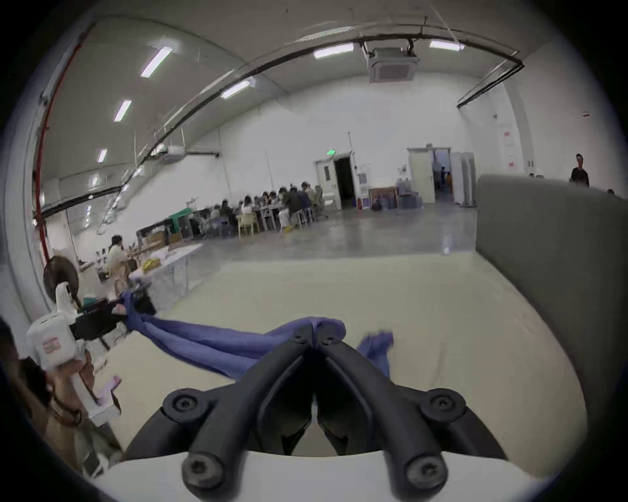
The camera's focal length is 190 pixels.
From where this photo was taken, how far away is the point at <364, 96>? 522.6 cm
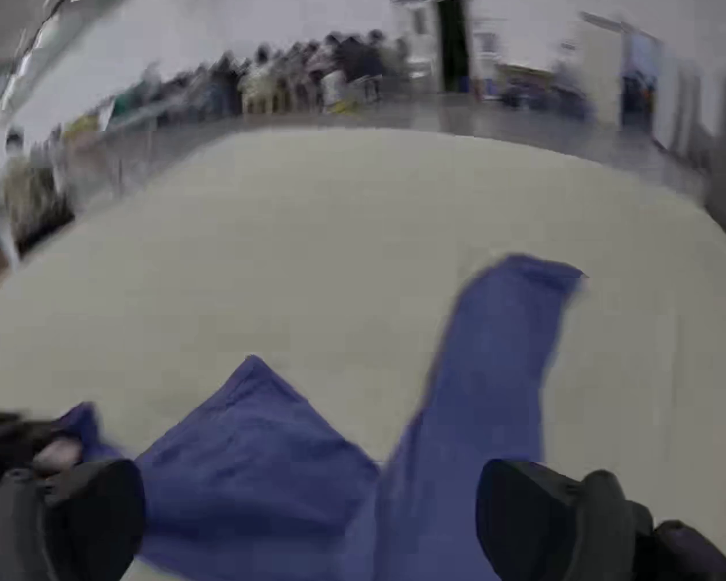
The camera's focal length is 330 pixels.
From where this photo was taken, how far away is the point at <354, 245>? 48.8 cm
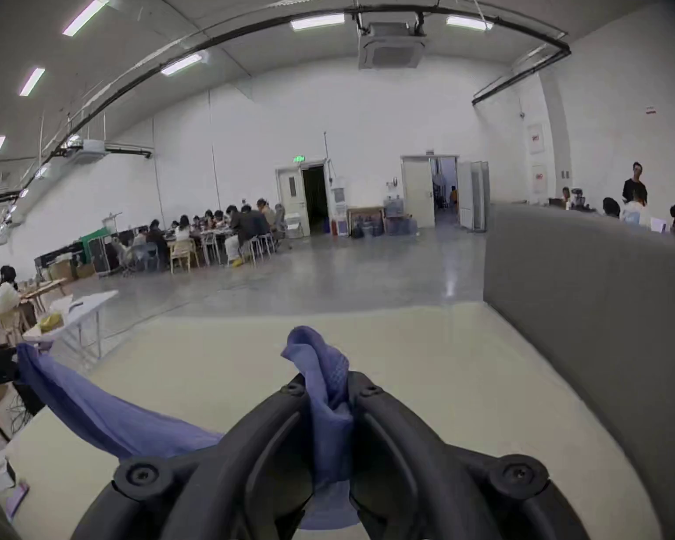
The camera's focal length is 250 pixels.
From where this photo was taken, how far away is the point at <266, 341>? 103.9 cm
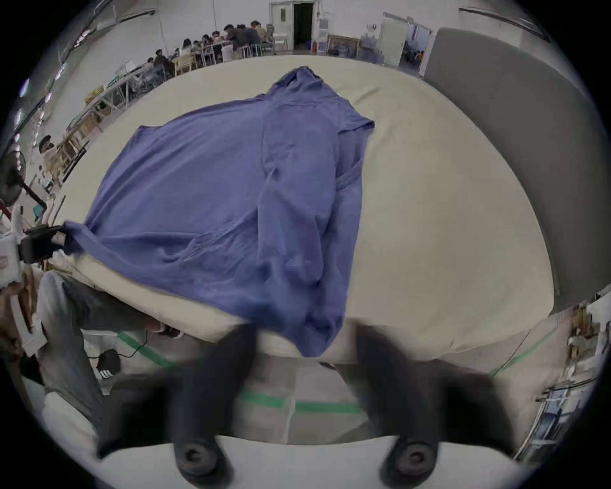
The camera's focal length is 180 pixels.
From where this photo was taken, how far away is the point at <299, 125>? 27.3 cm
